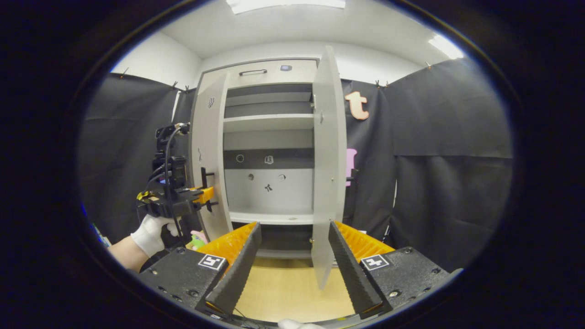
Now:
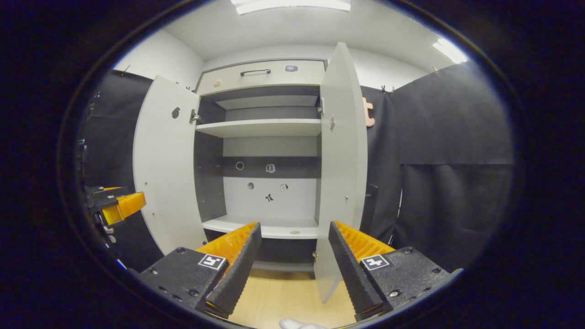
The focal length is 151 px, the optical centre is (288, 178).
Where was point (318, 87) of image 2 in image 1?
[310, 84]
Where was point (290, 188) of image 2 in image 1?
[288, 178]
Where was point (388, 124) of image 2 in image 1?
[382, 117]
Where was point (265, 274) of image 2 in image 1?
[264, 262]
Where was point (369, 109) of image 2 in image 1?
[363, 103]
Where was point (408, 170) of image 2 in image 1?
[402, 161]
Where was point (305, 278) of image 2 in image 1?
[303, 266]
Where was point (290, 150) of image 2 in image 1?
[287, 142]
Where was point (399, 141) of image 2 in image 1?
[392, 133]
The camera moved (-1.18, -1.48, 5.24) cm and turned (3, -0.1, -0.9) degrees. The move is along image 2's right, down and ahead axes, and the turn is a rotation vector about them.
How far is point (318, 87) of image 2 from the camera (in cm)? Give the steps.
In image 1: (310, 84)
Lens distortion: too large to triangulate
Depth ~ 41.5 cm
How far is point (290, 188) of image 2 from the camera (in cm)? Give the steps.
In image 1: (288, 178)
Lens distortion: small
With the camera's turn undone = (288, 178) rotated by (-3, 0.1, 0.9) degrees = (288, 186)
Disparity in x = 288 - 290 = -2 px, too small to triangulate
Depth ~ 85.0 cm
